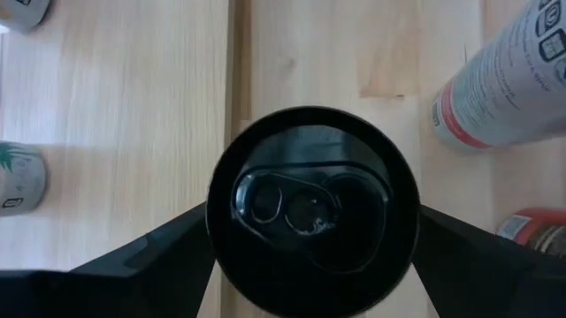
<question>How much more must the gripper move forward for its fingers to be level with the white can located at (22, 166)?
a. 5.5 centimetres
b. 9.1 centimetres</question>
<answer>b</answer>
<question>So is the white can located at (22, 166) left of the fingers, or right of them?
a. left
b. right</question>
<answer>a</answer>
